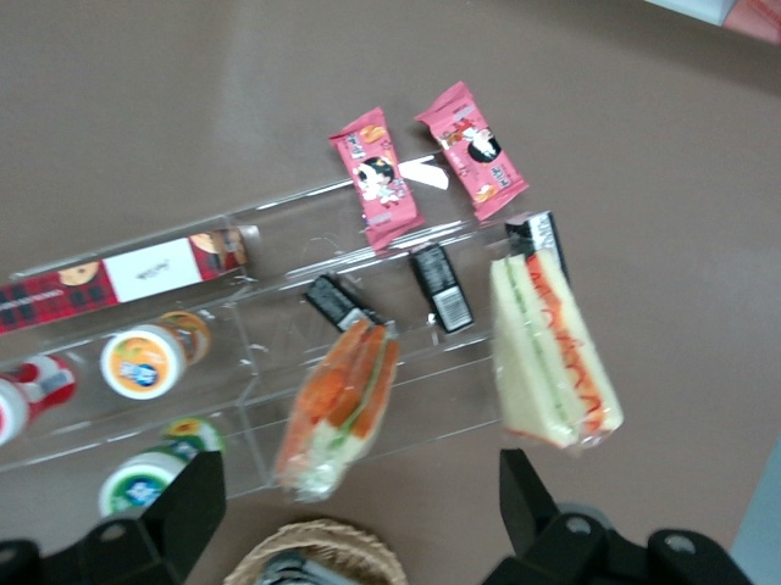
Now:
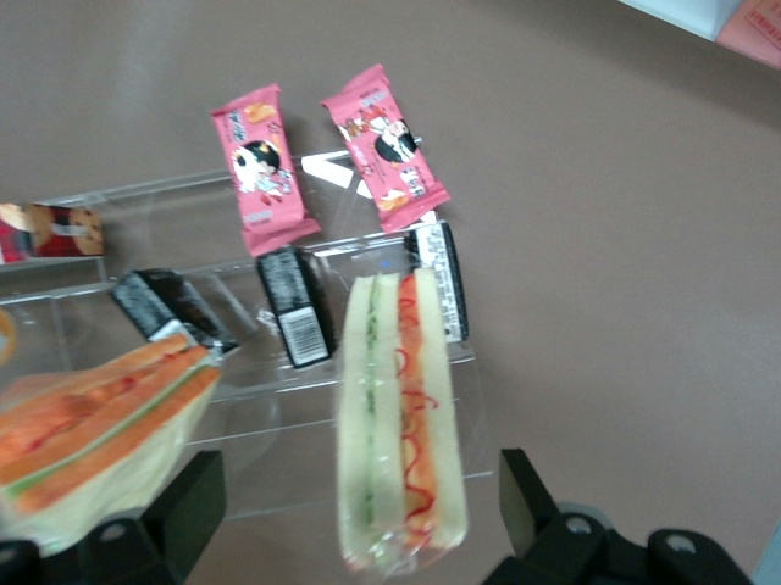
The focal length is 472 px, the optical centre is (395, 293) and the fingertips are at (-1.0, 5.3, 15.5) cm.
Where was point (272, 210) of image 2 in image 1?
[391, 212]
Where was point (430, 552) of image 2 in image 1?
[603, 432]
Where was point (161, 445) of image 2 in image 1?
[388, 396]
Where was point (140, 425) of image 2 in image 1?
[380, 383]
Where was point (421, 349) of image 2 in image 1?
[561, 307]
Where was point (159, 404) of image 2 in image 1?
[382, 368]
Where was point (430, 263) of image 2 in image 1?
[540, 244]
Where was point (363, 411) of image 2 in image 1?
[534, 353]
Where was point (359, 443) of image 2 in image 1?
[538, 374]
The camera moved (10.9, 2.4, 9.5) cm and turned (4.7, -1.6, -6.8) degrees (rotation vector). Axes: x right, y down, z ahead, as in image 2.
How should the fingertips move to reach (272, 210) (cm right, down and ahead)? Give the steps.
Match in image 1: (391, 212)
Lens distortion: small
Without the rotation = (391, 212) rotated by (-4.7, 1.6, 6.8) degrees = (411, 252)
Parallax in x = 411 - 272 = 139 px
Pixels from centre = 411 - 395 = 16 px
Depth = (focal length × move right - pixels from centre × move ahead) / parallax = (472 × 10.9 - 16 × 9.5) / 139 = (5144.8 - 152) / 139 = 4992.8 / 139 = 35.9 cm
Right of the camera = (x - centre x) × depth / focal length = (272 - 395) × 35.9 / 472 = -9.4 cm
Down from the camera = (y - centre y) × depth / focal length = (210 - 293) × 35.9 / 472 = -6.3 cm
Offset = (right, down, depth) - fingertips = (-9.4, -6.3, 35.9) - (-1.0, 5.3, 15.5) = (-8.4, -11.6, 20.4) cm
Between the fingers? no
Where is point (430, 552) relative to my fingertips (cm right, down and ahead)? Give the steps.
Match in image 1: (603, 432)
Lens distortion: small
Without the rotation = (603, 432) rotated by (-4.7, 1.6, 6.8) degrees = (604, 503)
Parallax in x = 604 - 430 = 174 px
Pixels from centre = 604 - 395 = 209 px
Depth = (focal length × move right - pixels from centre × move ahead) / parallax = (472 × 10.9 - 209 × 9.5) / 174 = (5144.8 - 1985.5) / 174 = 3159.3 / 174 = 18.2 cm
Right of the camera ≈ 1.3 cm
Down from the camera ≈ 10.2 cm
Offset = (right, down, depth) - fingertips = (1.3, 10.2, 18.2) - (-1.0, 5.3, 15.5) = (2.3, 4.9, 2.7) cm
Between the fingers? no
